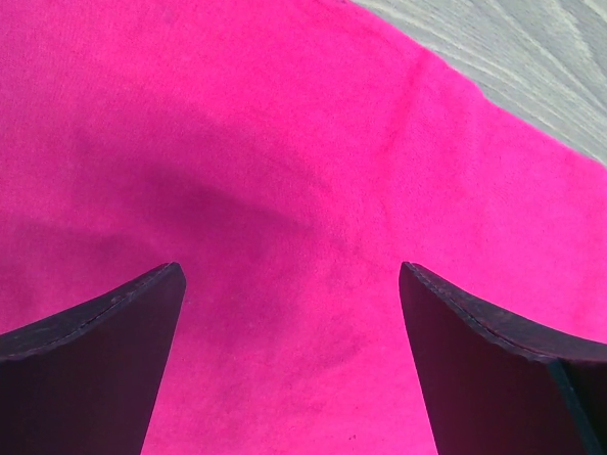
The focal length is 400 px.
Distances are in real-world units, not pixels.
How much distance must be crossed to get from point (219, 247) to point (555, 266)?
0.690 feet

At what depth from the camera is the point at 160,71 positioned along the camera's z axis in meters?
0.159

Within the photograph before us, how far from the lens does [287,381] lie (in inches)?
8.09

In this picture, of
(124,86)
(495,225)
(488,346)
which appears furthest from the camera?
(495,225)

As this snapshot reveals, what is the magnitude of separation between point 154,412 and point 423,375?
5.17 inches

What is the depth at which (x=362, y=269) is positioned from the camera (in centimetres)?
20.6

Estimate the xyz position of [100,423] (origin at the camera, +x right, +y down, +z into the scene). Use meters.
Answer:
(-0.046, 0.045, 0.091)

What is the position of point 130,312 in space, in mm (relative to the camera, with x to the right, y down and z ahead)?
(-46, 23, 106)

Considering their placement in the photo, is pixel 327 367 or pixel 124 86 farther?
pixel 327 367

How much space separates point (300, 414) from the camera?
0.695 feet

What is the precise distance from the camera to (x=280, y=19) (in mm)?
170

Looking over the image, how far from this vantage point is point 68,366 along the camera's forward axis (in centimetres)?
7.9

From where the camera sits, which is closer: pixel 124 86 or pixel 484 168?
pixel 124 86

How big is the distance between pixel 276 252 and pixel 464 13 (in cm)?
15.0

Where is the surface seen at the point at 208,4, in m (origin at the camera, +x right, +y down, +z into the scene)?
(-0.038, -0.090, 0.160)

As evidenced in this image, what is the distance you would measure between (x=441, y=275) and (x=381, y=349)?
0.053m

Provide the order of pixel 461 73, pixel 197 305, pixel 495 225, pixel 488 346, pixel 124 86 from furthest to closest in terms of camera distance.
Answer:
pixel 495 225 > pixel 461 73 > pixel 197 305 > pixel 124 86 > pixel 488 346

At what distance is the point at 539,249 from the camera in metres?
0.243

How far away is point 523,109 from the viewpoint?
22.0cm

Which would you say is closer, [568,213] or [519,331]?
[519,331]

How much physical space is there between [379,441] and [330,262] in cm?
11.7

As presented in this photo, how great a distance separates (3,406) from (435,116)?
0.656 feet

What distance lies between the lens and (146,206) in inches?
6.60
